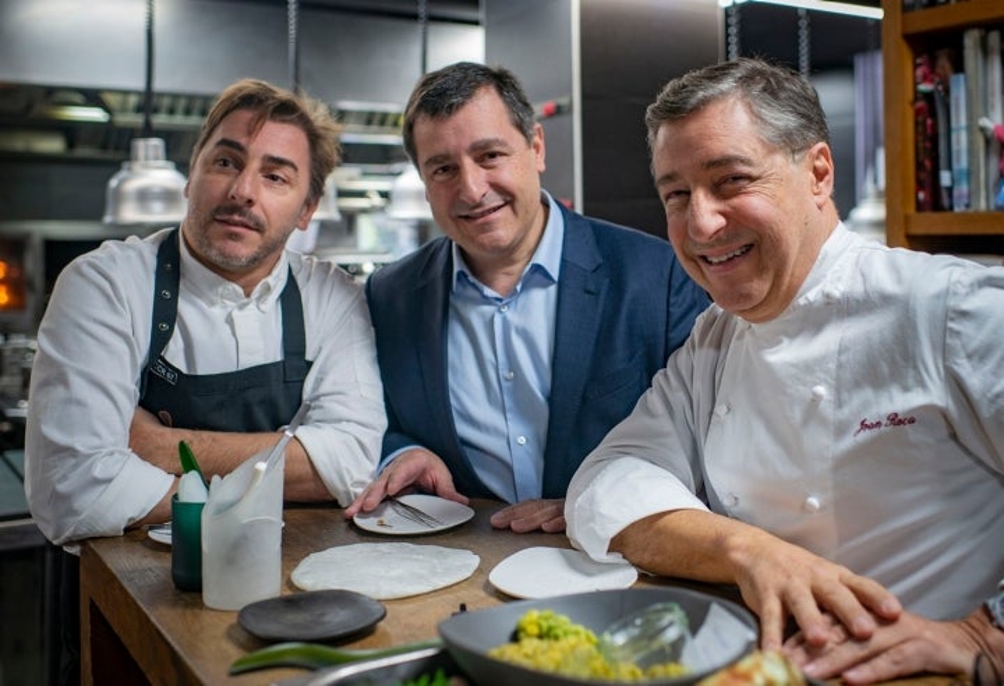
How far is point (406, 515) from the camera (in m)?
1.977
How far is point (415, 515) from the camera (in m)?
1.991
